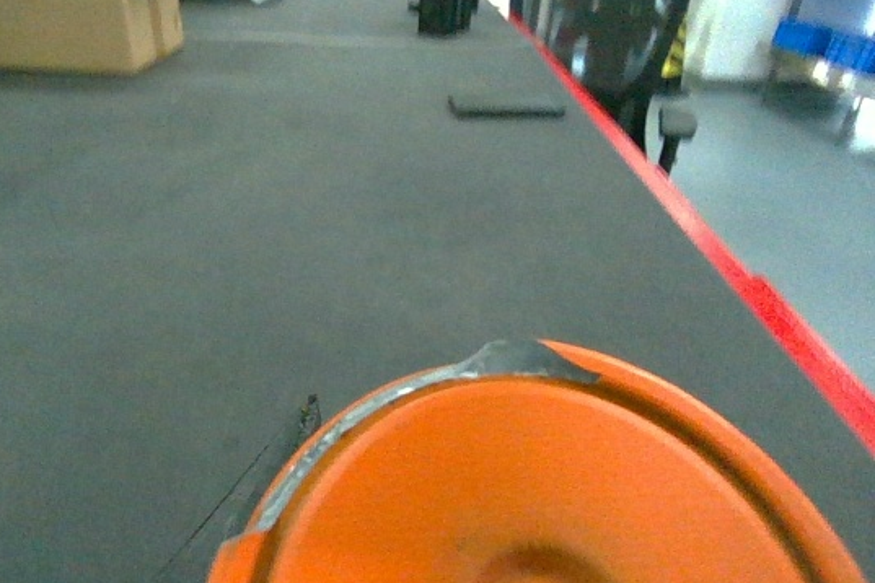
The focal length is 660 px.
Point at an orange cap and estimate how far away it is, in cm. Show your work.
Position in the image: (549, 525)
Edges: (261, 500), (810, 500)
Size in pixels = 810 - 261 = 549 px
Real size ~ 6.2 cm
Distance from the camera = focal length * real size / size in pixels = 660 * 6.2 / 549 = 7.5 cm
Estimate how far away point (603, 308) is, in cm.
54.0
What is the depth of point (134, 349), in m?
0.475
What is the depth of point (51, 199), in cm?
69.7
